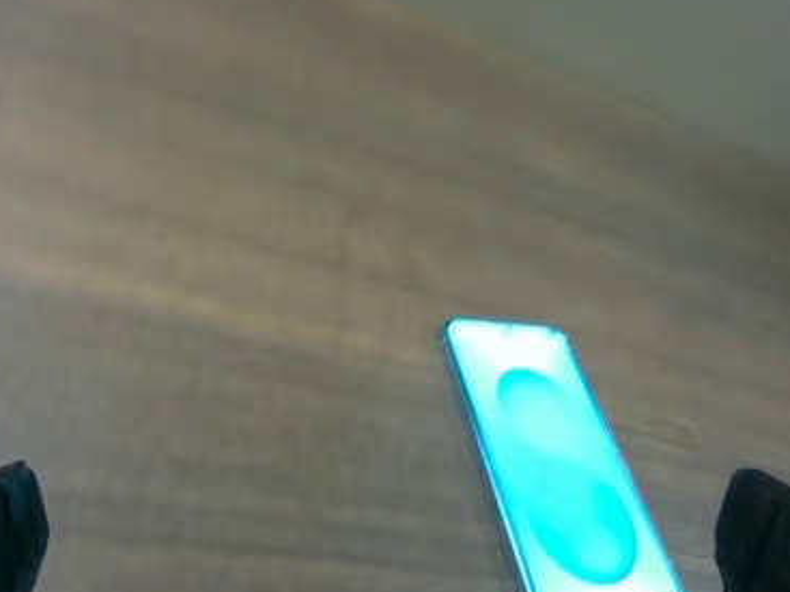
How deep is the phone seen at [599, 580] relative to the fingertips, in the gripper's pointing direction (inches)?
approximately 4.2 in
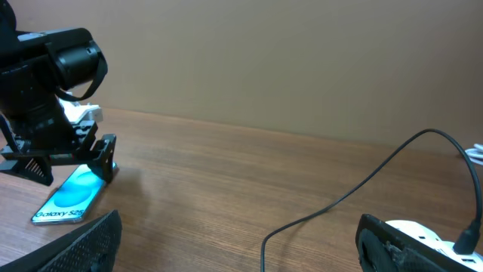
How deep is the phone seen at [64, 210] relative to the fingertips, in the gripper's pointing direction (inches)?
approximately 7.7 in
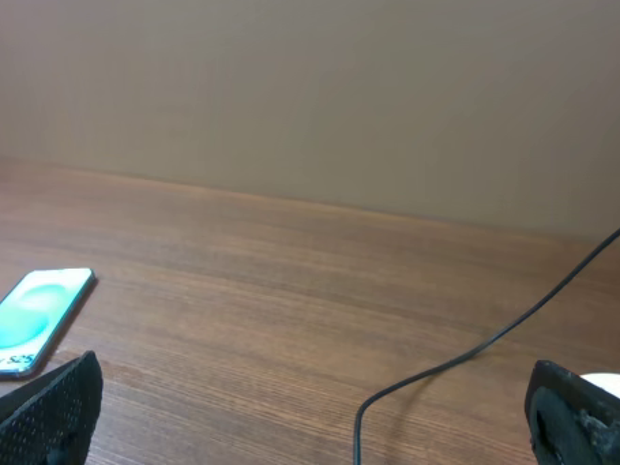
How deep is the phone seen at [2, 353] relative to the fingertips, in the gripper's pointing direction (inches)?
approximately 7.8 in
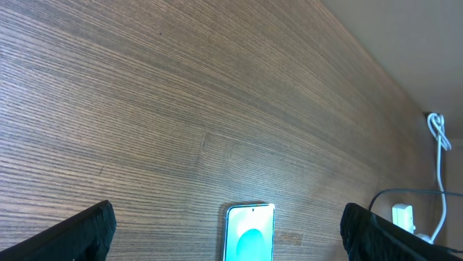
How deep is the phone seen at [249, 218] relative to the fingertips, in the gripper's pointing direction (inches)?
approximately 4.8 in
